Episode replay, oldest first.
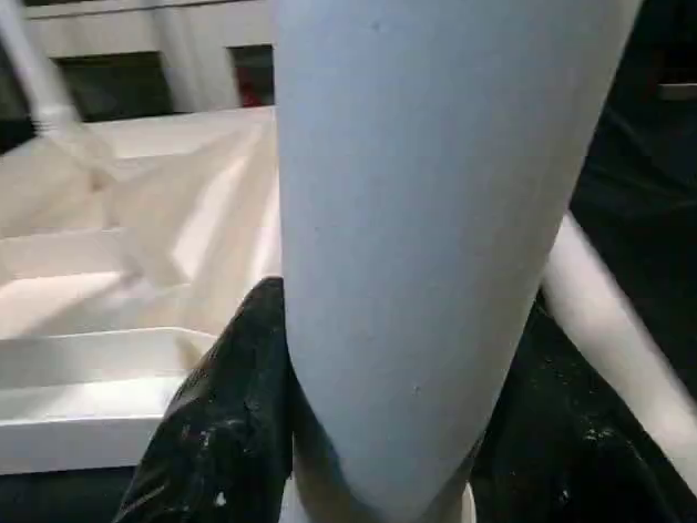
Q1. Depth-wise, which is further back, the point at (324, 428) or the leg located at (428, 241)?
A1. The point at (324, 428).

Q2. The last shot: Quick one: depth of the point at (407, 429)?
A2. 6.6 cm.

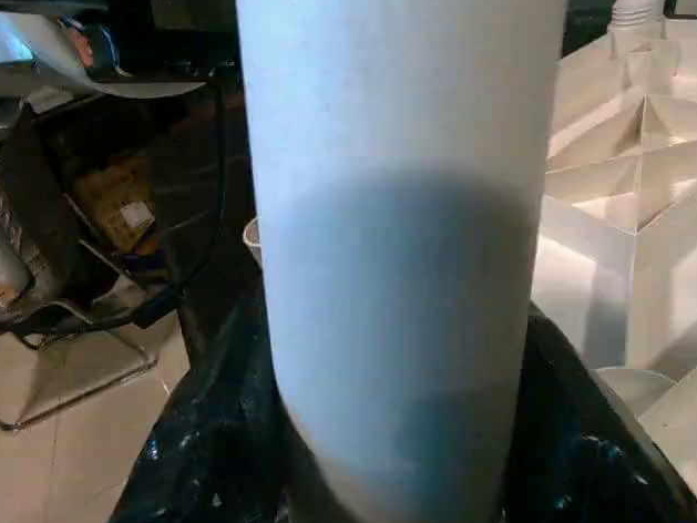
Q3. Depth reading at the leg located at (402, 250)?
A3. 5.3 cm.

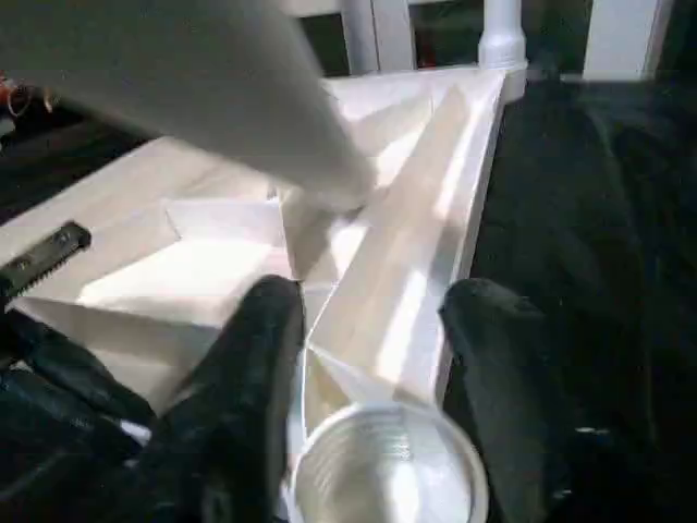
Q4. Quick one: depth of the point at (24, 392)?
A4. 16.3 cm.

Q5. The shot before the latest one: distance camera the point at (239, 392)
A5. 6.3 cm.

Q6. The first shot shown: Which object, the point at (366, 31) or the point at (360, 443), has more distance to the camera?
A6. The point at (360, 443).

